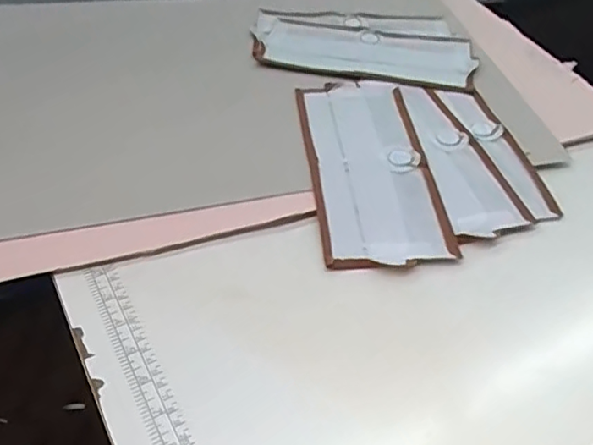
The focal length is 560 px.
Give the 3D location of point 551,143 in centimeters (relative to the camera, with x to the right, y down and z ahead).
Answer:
(24.3, -7.5, 54.8)

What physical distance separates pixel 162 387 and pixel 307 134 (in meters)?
0.281

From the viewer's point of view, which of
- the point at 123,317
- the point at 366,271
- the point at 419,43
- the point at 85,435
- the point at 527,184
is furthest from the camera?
the point at 419,43

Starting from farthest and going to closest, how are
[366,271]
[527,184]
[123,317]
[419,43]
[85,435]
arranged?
[419,43] > [85,435] > [527,184] > [366,271] > [123,317]

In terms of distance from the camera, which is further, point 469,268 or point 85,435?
point 85,435

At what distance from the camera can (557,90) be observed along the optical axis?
0.610 meters

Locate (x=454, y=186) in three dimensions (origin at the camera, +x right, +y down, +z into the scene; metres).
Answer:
(0.136, -0.031, 0.493)

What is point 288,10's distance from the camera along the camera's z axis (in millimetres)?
714

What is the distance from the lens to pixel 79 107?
2.052ft

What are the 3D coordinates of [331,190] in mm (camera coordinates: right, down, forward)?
(30, -27, 491)

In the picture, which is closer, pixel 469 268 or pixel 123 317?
pixel 123 317

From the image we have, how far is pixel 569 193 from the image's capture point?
511 mm

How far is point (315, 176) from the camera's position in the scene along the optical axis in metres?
0.506

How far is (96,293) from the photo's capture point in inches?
16.22

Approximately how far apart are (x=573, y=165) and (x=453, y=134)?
0.113 metres

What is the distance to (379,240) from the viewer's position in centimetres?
45.7

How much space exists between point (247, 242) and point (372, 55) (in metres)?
0.319

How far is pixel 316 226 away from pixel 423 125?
16.7cm

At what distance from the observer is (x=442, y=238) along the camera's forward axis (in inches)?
17.97

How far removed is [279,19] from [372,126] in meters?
0.234

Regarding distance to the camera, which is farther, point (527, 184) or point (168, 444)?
point (527, 184)

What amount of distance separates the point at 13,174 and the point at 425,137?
1.599 ft

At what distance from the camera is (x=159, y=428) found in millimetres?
342
